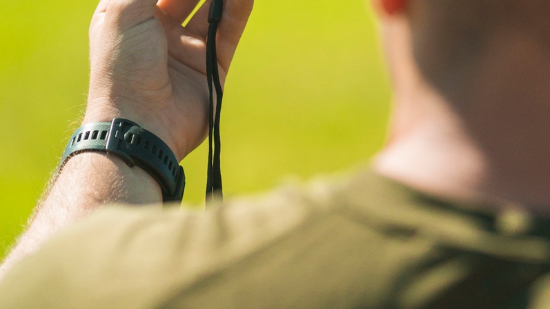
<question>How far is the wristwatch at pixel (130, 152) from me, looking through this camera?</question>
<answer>about 83.9 centimetres</answer>
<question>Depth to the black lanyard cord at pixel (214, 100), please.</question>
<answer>about 91.8 centimetres</answer>
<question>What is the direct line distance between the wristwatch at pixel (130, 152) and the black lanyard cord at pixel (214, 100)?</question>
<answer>about 9.1 centimetres</answer>
